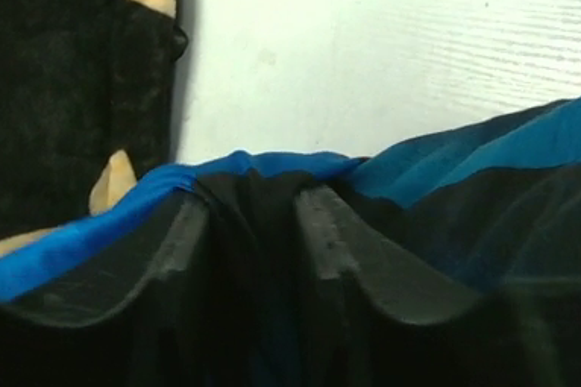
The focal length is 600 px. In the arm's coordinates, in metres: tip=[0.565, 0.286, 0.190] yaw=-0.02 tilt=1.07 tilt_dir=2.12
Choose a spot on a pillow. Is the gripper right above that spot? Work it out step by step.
Pillow: pixel (12, 46)
Spot straight below the gripper: (512, 146)
Error right in the picture ≈ -0.307 m
Error up in the picture ≈ 0.054 m
Picture right, in the arm's axes = (cos(yaw), sin(yaw)) = (cos(-0.02), sin(-0.02)) = (1.000, -0.020)
Picture up, in the arm's axes = (-sin(yaw), cos(yaw)) = (0.020, 1.000)
Move = error right × picture right + error up × picture up = -0.307 × (1.000, -0.020) + 0.054 × (0.020, 1.000) = (-0.306, 0.060) m
New position = tip + move = (0.565, 0.286) + (-0.306, 0.060) = (0.259, 0.346) m
Length of the move = √((-0.306)² + 0.060²) = 0.312 m
Lined up (within 0.02 m)? 0.312 ≥ 0.02, so no
